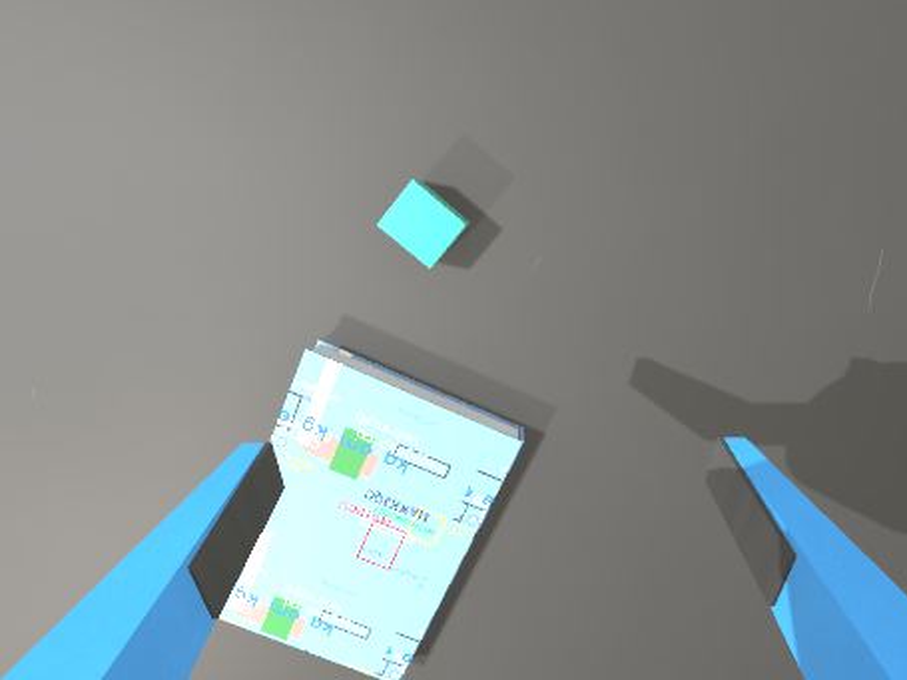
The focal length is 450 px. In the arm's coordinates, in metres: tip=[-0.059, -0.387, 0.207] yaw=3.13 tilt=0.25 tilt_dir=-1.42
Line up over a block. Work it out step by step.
Block: pixel (423, 222)
Going straight down, the gripper lands at: (508, 315)
Gap right in the image ≈ -0.039 m
Gap up in the image ≈ 0.050 m
Image right, in the arm's axes = (cos(yaw), sin(yaw)) = (cos(3.13), sin(3.13)) = (-1.000, 0.012)
Image up, in the arm's axes = (-sin(yaw), cos(yaw)) = (-0.012, -1.000)
Move = gap right × image right + gap up × image up = -0.039 × (-1.000, 0.012) + 0.050 × (-0.012, -1.000) = (0.038, -0.050) m
Goal = tip + move = (-0.059, -0.387) + (0.038, -0.050) = (-0.021, -0.437) m
Distance to move = √(0.038² + (-0.050)²) = 0.063 m
Lined up to begin with (within 0.02 m)? 0.063 ≥ 0.02, so no
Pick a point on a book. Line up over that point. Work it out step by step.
Book: pixel (369, 511)
Going straight down, the gripper lands at: (508, 315)
Gap right in the image ≈ -0.075 m
Gap up in the image ≈ -0.106 m
Image right, in the arm's axes = (cos(yaw), sin(yaw)) = (cos(3.13), sin(3.13)) = (-1.000, 0.012)
Image up, in the arm's axes = (-sin(yaw), cos(yaw)) = (-0.012, -1.000)
Move = gap right × image right + gap up × image up = -0.075 × (-1.000, 0.012) + (-0.106) × (-0.012, -1.000) = (0.076, 0.105) m
Goal = tip + move = (-0.059, -0.387) + (0.076, 0.105) = (0.017, -0.282) m
Distance to move = √(0.076² + 0.105²) = 0.130 m
Lined up to begin with (within 0.02 m)? 0.130 ≥ 0.02, so no
